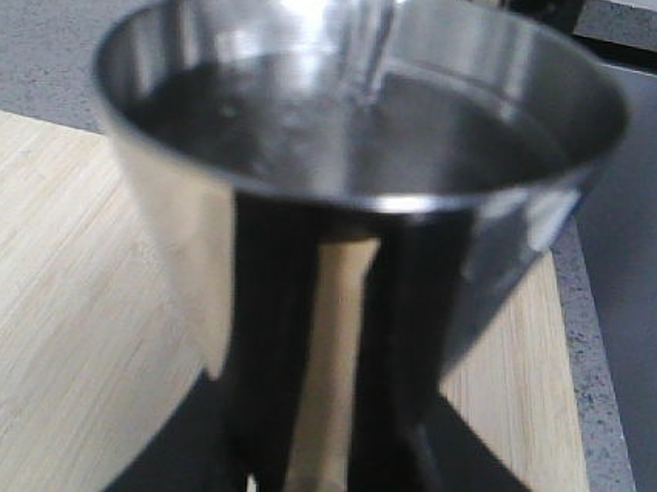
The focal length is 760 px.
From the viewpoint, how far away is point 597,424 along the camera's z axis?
0.947 ft

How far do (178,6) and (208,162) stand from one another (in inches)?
0.67

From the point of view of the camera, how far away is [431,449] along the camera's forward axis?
0.080 m

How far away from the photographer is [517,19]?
98mm

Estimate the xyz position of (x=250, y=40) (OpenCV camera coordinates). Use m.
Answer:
(-0.009, -0.023, 0.084)

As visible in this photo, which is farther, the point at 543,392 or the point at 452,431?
the point at 543,392

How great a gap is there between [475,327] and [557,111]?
0.110 ft

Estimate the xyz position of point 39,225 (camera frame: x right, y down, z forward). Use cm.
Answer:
(-10.5, -0.7, 27.6)

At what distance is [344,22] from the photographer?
86 millimetres

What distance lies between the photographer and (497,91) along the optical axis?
0.099 m

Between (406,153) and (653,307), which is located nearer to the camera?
(406,153)

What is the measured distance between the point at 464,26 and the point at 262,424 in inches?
1.99

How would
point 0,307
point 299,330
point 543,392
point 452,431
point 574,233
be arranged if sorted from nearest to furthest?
1. point 299,330
2. point 452,431
3. point 0,307
4. point 543,392
5. point 574,233

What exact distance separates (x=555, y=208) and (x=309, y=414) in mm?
29

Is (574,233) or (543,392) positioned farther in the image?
(574,233)

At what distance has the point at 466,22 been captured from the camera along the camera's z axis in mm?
91

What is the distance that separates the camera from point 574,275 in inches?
14.20

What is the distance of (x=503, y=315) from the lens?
0.305 meters

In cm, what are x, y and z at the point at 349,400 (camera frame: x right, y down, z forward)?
(0.2, 1.4, 7.1)

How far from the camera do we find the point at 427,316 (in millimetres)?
65

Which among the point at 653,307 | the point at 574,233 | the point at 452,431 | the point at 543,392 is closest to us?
the point at 452,431

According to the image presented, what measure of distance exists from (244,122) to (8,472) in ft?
0.503
